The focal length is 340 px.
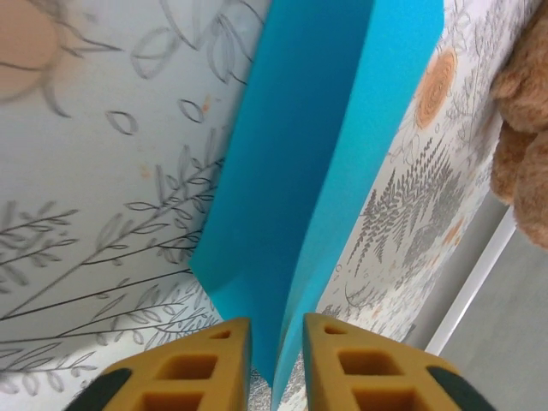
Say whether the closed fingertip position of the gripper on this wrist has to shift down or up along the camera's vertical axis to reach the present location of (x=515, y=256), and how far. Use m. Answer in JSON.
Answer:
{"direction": "down", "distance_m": 0.054}

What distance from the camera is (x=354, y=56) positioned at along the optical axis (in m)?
0.07

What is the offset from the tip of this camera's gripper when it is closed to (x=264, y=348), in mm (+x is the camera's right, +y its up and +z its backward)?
(-4, -6, -1)

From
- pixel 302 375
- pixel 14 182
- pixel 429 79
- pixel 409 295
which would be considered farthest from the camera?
pixel 409 295

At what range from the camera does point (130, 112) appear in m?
0.07

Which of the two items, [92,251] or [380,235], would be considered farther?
[380,235]

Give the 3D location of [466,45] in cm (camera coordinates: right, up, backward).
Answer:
(10.5, 8.5, -17.8)

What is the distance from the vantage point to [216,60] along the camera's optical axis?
0.07 meters

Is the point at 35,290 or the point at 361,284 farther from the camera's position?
the point at 361,284

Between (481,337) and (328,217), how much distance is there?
0.71 meters

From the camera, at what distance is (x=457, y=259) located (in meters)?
0.64

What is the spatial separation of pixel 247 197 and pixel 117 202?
0.03 metres

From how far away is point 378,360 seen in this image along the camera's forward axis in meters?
0.07

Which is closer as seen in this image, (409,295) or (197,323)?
(197,323)

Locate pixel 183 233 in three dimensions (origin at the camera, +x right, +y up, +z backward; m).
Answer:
(-0.023, -0.007, -0.090)

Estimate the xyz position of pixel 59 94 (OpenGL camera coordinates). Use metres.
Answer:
(-0.035, 0.018, -0.055)

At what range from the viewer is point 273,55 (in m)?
0.07

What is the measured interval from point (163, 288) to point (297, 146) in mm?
55

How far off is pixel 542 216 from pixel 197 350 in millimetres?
279

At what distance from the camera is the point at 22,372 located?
7.4cm

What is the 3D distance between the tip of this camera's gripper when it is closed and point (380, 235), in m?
0.15

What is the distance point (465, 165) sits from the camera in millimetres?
321

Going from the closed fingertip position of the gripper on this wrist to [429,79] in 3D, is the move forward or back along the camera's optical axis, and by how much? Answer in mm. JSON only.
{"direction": "forward", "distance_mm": 70}

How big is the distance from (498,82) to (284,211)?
0.25m

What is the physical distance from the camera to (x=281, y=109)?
0.08 m

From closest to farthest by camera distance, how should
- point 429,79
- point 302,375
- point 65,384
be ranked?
1. point 65,384
2. point 429,79
3. point 302,375
